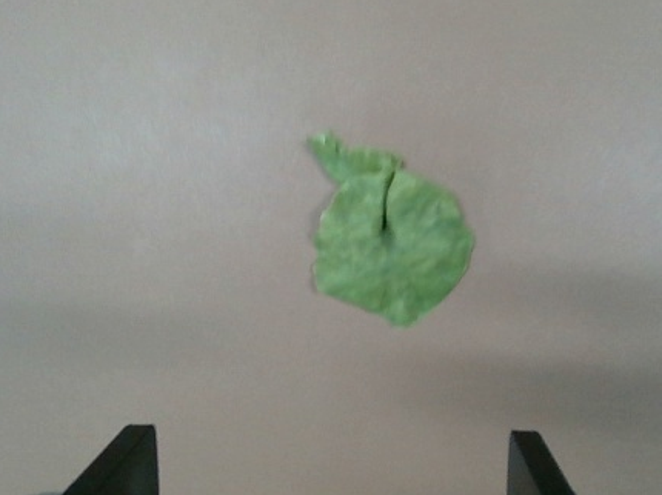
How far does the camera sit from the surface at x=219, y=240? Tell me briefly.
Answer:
It's about 42.5 cm away.
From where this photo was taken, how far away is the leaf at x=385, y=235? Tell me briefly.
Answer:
It's roughly 40.6 cm from the lens.
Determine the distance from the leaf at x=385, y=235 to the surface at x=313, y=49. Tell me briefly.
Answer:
They're about 13.7 cm apart.
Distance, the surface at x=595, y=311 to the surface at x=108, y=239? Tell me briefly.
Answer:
Close to 34.6 cm.
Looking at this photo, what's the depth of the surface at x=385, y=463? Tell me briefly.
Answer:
Maybe 42.8 cm.
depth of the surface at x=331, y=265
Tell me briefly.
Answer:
About 41.8 cm from the camera.
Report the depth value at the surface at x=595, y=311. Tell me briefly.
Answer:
Approximately 40.6 cm.
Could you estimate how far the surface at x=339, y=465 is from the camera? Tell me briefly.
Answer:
Around 43.1 cm.
